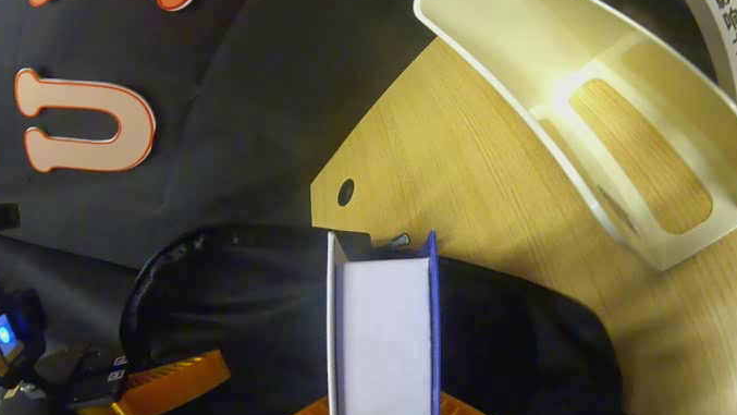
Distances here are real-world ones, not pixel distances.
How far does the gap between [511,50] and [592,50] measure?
9.9 centimetres

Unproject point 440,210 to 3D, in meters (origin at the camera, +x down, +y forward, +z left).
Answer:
(0.004, 0.446, -0.092)

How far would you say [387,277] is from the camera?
111mm

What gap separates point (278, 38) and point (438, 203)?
370mm

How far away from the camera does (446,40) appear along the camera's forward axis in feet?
0.703

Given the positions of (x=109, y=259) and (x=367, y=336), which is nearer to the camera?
(x=367, y=336)

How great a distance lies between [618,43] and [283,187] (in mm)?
746

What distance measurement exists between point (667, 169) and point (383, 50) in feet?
1.567

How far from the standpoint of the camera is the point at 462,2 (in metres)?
0.231

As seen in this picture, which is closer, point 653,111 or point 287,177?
point 653,111

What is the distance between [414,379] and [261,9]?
1.733 ft

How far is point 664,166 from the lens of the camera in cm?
21.2

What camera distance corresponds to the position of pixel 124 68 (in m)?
0.409

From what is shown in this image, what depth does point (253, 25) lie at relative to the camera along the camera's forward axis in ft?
1.421

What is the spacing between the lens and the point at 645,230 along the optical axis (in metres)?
0.217

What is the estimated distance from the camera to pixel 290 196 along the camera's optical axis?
86.3cm

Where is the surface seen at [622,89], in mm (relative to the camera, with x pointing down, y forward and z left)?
(-140, 254, -239)

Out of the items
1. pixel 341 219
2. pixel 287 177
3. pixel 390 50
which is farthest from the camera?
pixel 287 177

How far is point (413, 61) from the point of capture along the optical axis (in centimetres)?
58.2

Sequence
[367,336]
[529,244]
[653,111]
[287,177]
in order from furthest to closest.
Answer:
[287,177]
[529,244]
[653,111]
[367,336]

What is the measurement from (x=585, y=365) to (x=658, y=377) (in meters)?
0.068

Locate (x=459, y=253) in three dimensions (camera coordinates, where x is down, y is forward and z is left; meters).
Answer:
(0.059, 0.397, -0.107)

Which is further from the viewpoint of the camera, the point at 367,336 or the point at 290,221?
the point at 290,221
